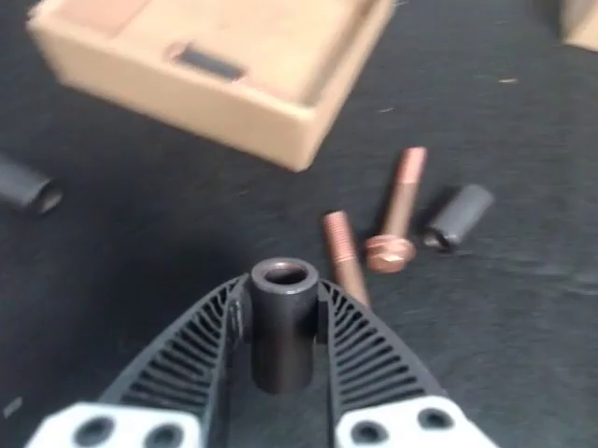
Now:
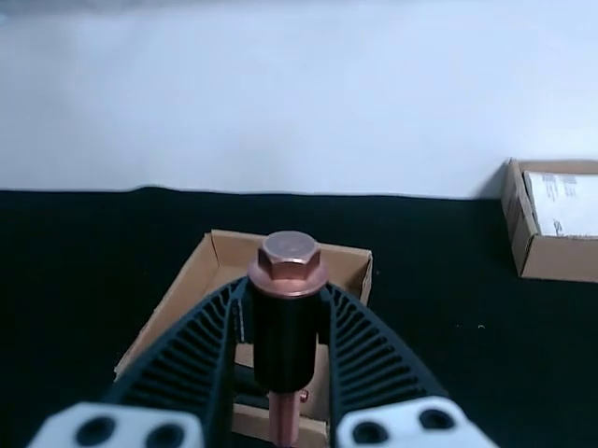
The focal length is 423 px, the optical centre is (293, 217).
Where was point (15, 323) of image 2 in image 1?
out of view
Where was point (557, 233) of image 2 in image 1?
out of view
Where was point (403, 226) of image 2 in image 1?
out of view
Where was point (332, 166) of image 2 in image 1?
out of view
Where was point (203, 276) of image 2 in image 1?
out of view
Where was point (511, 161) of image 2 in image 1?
out of view
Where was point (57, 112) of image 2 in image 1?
out of view
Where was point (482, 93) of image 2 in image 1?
out of view
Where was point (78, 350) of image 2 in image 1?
out of view
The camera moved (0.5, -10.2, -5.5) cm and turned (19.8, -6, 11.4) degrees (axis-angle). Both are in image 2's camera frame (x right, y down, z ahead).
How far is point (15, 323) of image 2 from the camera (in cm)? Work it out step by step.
Match in image 1: out of view, so can't triangulate
Depth ≈ 40.5 cm
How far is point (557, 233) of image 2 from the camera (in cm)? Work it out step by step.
Match in image 1: out of view, so can't triangulate
Depth ≈ 33.0 cm
